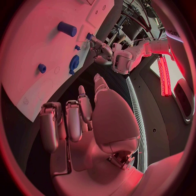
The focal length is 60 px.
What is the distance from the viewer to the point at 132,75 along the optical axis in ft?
6.93

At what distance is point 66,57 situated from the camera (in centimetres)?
14.9

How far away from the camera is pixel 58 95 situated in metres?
0.25

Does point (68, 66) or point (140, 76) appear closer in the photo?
point (68, 66)

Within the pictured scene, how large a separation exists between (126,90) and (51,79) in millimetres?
2125

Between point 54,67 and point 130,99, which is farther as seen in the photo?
point 130,99

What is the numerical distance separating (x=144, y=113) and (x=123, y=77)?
171.0cm

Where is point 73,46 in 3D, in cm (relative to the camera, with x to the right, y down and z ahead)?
(-7.9, -14.1, 14.6)

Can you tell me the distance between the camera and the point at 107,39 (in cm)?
119.3

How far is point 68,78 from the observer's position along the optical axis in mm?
279

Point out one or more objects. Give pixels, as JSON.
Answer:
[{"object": "blue cylinder", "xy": [67, 29]}]

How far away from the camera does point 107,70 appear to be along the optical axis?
167.2 cm

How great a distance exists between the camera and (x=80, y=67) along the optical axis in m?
0.34

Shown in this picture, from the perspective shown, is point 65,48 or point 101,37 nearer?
point 65,48

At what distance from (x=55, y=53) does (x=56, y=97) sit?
18.9cm

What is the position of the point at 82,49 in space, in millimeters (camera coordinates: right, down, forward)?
(-68, -184, 218)

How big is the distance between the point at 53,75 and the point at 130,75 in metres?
2.83

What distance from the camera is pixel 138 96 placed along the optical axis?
1441mm
